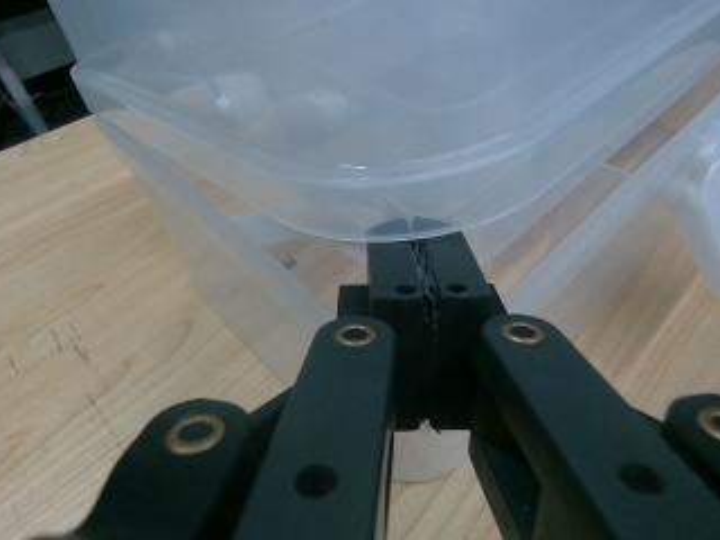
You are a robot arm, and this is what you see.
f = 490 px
- Could you work out the distance between the spot at [509, 500] and the spot at [354, 307]? Use centimeters. Round it. Write numbers in words.
- Four centimetres.
- Could you work out the distance between the spot at [21, 464] and the spot at [10, 158]? Use centimeters. Round it. Write numbers in words.
- Twenty-five centimetres.
- Could you work out the distance between the spot at [3, 50] and the spot at [41, 298]? Use centimeters. Round it. Write numbers in words.
- One hundred forty-one centimetres.
